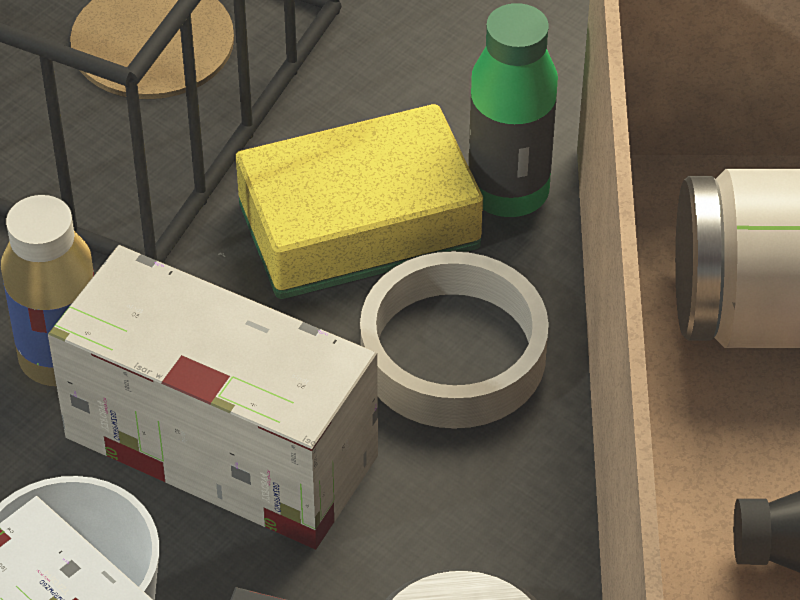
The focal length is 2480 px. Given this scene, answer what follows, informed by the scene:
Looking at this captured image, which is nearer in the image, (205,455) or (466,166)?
(205,455)

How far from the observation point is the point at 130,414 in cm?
113.9

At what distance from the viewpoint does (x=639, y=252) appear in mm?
1258

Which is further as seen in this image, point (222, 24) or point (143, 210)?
point (222, 24)

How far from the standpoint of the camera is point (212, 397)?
110.1 cm

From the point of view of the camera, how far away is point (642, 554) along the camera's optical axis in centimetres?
94.5

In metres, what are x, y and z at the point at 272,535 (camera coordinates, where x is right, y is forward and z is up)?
(-0.059, 1.151, -0.109)

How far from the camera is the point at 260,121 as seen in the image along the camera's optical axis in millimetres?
1311

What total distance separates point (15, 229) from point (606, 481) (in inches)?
11.57

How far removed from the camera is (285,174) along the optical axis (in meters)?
1.242

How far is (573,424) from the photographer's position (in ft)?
3.912

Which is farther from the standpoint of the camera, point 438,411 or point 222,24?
point 222,24

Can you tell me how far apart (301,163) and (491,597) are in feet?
0.887

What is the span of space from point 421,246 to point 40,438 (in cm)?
21.4

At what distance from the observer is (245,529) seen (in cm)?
115.3

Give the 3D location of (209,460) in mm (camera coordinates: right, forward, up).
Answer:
(-87, 1134, -74)

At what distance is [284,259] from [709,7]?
24.3cm
